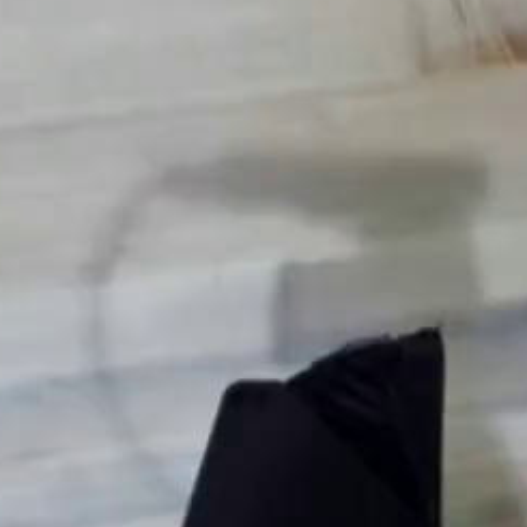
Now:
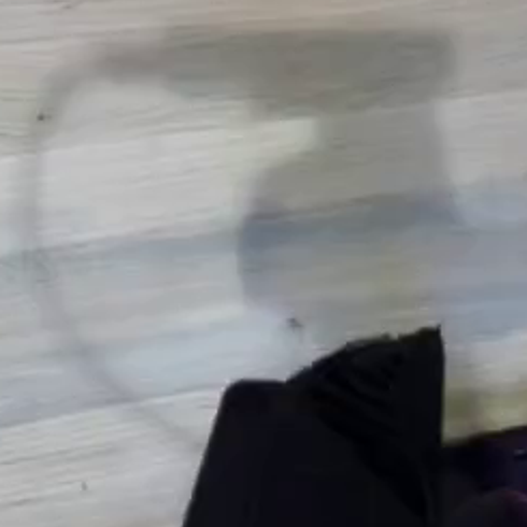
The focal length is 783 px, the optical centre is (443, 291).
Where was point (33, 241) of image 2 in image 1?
[102, 359]
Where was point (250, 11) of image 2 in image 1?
[304, 153]
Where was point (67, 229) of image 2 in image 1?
[136, 349]
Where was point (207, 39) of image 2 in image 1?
[266, 178]
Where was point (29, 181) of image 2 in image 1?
[104, 307]
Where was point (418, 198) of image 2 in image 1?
[457, 316]
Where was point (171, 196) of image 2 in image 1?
[230, 318]
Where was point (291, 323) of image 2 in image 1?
hidden
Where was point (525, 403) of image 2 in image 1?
out of view
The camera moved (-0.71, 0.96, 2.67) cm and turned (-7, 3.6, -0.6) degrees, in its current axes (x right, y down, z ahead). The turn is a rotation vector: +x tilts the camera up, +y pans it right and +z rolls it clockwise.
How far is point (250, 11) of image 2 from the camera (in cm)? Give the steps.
Same point in image 1: (304, 153)
Lens distortion: small
Without the rotation = (304, 153) rotated by (7, -3.6, 0.6) degrees = (250, 47)
Disparity in y = 47 - 11 = 36 px
Pixels from centre = 47 - 291 = -244 px
Depth = (focal length · move down - pixels from centre · move ahead) / disparity = (783 · 0.96 - (-244) · 2.67) / 36 = (751.68 - (-651.48)) / 36 = 1403.16 / 36 = 39.0 cm
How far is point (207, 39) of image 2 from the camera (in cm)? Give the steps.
Same point in image 1: (266, 178)
Lens distortion: small
Without the rotation = (266, 178) rotated by (7, -3.6, 0.6) degrees = (210, 73)
Disparity in y = 73 - 39 = 34 px
Pixels from centre = 73 - 291 = -218 px
Depth = (focal length · move down - pixels from centre · move ahead) / disparity = (783 · 0.96 - (-218) · 2.67) / 34 = (751.68 - (-582.06)) / 34 = 1333.74 / 34 = 39.2 cm
